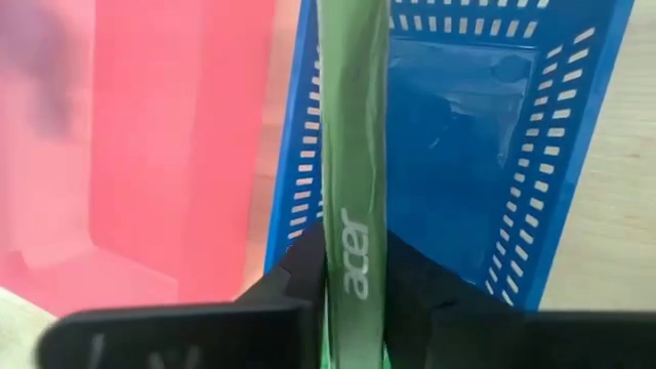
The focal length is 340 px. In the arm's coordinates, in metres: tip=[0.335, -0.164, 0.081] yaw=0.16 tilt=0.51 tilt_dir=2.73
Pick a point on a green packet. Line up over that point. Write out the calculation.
Green packet: pixel (352, 205)
Spot straight below the gripper: (413, 206)
Error right in the picture ≈ 0.011 m (measured in the arm's xy plane; from this camera angle, the point appears left of the landing spot)
Error up in the picture ≈ 0.017 m
Picture right, in the arm's axes = (cos(yaw), sin(yaw)) = (cos(0.16), sin(0.16)) = (0.987, 0.159)
Picture up, in the arm's axes = (-sin(yaw), cos(yaw)) = (-0.159, 0.987)
Move = error right × picture right + error up × picture up = 0.011 × (0.987, 0.159) + 0.017 × (-0.159, 0.987) = (0.008, 0.019) m
New position = tip + move = (0.335, -0.164) + (0.008, 0.019) = (0.343, -0.145) m
Length of the move = √(0.008² + 0.019²) = 0.021 m
Lined up already (within 0.02 m)? 0.021 ≥ 0.02, so no
